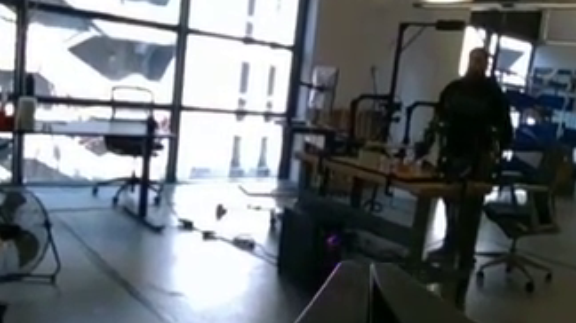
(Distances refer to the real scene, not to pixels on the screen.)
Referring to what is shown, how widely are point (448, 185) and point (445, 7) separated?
8.454 ft

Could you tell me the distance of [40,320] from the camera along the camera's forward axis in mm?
2958

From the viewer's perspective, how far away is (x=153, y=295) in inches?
134.41

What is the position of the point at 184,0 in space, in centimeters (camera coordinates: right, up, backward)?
(-93.8, 146.2, -543.6)

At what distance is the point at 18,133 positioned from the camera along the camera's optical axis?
13.838 feet

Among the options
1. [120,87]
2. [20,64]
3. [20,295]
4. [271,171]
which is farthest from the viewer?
[271,171]

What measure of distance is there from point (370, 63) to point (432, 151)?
2027 millimetres

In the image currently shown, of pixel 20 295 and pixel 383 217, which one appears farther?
pixel 383 217

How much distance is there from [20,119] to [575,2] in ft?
15.765

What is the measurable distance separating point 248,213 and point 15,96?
2032 millimetres

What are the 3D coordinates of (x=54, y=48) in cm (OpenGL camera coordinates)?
(-189.4, 91.4, -488.4)

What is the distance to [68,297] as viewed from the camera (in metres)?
3.274

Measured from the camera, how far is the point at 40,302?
3.164 m

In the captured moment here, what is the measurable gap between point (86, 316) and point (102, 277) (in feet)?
1.787

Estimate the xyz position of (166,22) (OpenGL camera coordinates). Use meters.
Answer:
(-1.086, 1.252, -5.370)

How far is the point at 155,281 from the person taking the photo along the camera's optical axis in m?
3.630

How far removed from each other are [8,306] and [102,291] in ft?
1.616

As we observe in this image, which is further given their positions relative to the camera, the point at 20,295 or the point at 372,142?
the point at 372,142

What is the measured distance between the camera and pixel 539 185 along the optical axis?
4.306m

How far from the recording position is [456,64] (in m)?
4.868

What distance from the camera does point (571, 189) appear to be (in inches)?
208.32

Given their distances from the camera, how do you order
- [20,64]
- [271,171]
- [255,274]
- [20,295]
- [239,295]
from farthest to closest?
[271,171] > [20,64] > [255,274] > [239,295] > [20,295]

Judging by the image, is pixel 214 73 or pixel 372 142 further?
pixel 214 73
